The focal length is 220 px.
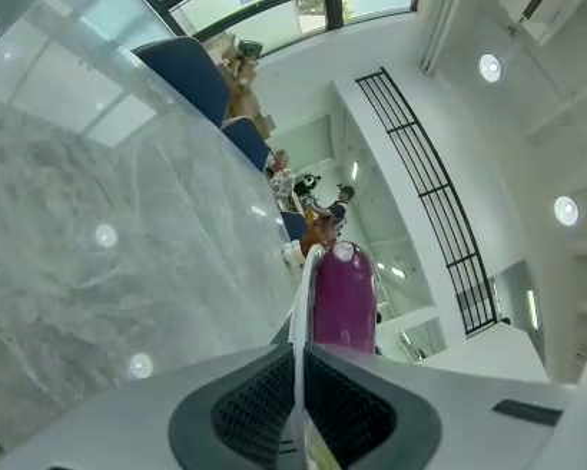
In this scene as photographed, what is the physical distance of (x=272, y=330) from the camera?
0.527 metres

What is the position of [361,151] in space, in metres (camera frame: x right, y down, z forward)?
(1.678, -2.080, 5.045)

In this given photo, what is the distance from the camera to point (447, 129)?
396.9 cm

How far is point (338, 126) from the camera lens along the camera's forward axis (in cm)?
616.3

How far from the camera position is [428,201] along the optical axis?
3976mm

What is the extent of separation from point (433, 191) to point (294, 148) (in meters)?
4.435

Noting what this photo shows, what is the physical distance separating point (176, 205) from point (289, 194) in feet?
7.752

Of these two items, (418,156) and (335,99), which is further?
(335,99)

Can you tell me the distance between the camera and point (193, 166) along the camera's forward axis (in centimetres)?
46.8

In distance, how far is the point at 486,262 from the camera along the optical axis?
3.667m

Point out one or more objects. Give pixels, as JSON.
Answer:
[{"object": "eggplant", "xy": [344, 295]}]

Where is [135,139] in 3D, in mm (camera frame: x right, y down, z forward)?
(-262, -159, 297)

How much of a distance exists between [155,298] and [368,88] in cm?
578.0

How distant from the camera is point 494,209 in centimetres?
366.0

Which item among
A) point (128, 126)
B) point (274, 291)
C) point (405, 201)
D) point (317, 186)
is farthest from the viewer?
point (317, 186)

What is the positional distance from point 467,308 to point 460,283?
0.601 metres

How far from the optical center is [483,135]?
3.741m

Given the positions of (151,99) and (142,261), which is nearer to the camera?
(142,261)
